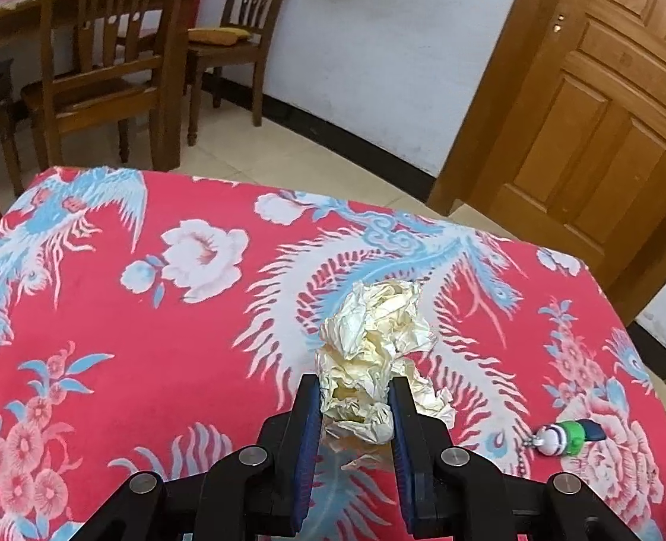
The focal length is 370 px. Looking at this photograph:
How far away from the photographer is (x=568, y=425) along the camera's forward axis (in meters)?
0.17

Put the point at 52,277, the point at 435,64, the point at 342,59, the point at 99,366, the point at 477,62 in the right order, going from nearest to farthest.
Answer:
the point at 99,366 → the point at 52,277 → the point at 477,62 → the point at 435,64 → the point at 342,59

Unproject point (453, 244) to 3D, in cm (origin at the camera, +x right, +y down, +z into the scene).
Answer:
(10.2, -2.3, 29.9)

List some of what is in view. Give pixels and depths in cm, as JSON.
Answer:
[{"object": "cushion", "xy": [218, 35], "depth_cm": 126.3}, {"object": "red flowered cloth", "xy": [129, 360], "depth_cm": 16.0}]

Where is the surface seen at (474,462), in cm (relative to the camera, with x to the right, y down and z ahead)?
(3.0, 4.2, 6.8)

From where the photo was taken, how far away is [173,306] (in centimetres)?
19.0

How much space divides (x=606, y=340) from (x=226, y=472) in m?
0.33

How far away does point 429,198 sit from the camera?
1.45 meters

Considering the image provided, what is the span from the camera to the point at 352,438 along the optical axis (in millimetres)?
109

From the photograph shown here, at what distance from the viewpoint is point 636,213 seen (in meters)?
1.08

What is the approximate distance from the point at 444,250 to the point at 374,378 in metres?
0.20

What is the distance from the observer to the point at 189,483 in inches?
2.69

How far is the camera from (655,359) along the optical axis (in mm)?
1034

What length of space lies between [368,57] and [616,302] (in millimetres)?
1411

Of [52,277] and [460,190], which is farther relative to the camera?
[460,190]

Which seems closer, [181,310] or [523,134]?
[181,310]

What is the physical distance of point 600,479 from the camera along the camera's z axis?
0.515ft

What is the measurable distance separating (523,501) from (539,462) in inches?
5.64
